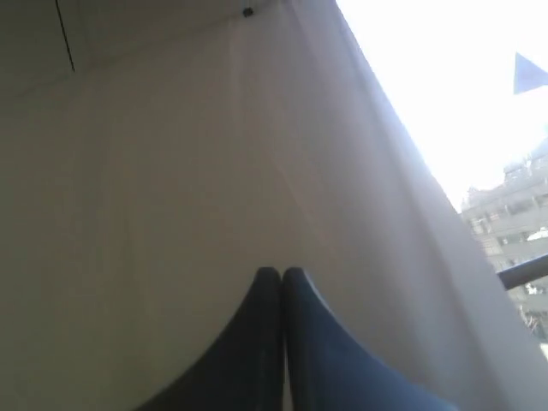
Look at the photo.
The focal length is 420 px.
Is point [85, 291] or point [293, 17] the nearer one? point [85, 291]
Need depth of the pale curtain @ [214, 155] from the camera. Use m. 0.871 meters
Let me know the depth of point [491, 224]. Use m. 2.164 meters
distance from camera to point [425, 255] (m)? 0.806 meters
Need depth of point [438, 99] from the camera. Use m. 1.412 meters
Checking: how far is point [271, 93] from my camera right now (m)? 0.925 meters
